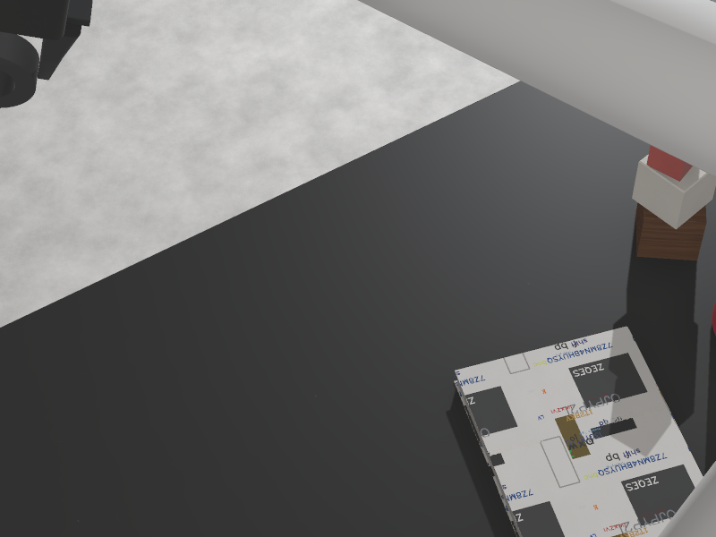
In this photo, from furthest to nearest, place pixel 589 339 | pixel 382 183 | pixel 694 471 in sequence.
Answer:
1. pixel 382 183
2. pixel 589 339
3. pixel 694 471

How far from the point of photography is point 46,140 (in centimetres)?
223.3

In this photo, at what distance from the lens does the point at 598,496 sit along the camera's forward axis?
3.223 feet

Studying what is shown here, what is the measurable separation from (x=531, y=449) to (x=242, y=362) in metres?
0.21

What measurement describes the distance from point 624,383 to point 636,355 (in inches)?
0.99

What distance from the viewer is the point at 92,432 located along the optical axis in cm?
103.5

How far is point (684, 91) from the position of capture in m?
0.39

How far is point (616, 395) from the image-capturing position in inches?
40.54

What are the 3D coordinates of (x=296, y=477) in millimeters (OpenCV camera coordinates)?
(-40, 137, 1011)

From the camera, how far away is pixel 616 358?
104.8 centimetres

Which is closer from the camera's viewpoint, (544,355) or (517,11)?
(517,11)

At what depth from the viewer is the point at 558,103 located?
1.22 m

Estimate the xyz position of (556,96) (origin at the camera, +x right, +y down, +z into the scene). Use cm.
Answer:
(5.6, -4.8, 43.4)

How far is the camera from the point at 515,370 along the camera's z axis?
3.423ft

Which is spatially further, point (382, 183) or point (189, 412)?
point (382, 183)

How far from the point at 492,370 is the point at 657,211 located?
0.17 metres

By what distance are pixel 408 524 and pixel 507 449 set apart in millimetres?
81

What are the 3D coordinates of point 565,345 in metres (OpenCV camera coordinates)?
(0.142, 0.053, 1.055)

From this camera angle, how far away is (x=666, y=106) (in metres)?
0.39

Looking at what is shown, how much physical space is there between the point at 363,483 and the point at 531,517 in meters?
0.11

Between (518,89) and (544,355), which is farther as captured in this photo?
(518,89)

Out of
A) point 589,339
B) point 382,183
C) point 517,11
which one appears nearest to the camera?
point 517,11

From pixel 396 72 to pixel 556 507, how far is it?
1.40 m
